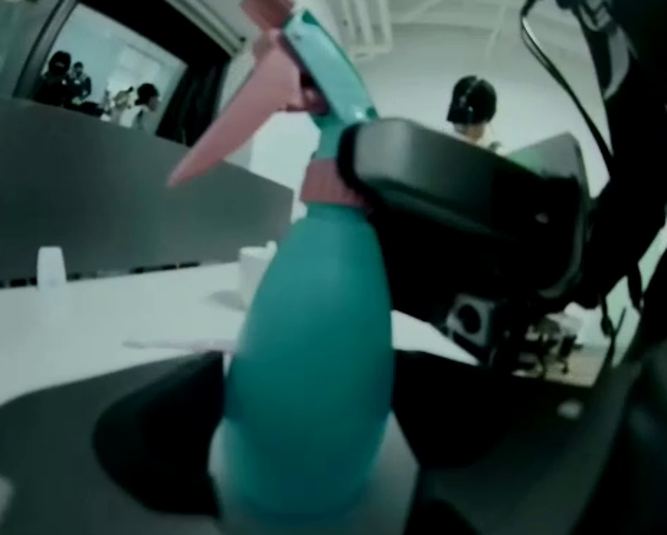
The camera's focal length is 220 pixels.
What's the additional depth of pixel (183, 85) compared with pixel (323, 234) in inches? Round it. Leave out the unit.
25
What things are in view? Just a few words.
Spray bottle, black gripper, white table, grey partition, people
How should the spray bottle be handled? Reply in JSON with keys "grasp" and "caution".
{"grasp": "hold it around the body, keeping it upright", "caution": "avoid squeezing the trigger by accident"}
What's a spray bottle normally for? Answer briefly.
Spraying or misting liquid
